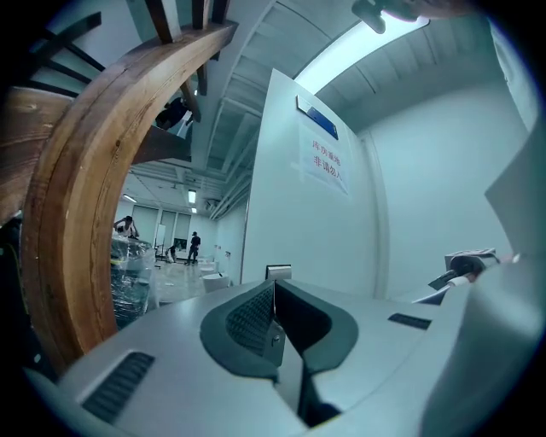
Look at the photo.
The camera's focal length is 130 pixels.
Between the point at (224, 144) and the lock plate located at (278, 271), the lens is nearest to the lock plate located at (278, 271).
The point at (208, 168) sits 2.126 meters from the camera.
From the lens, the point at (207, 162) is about 2.079 meters away.
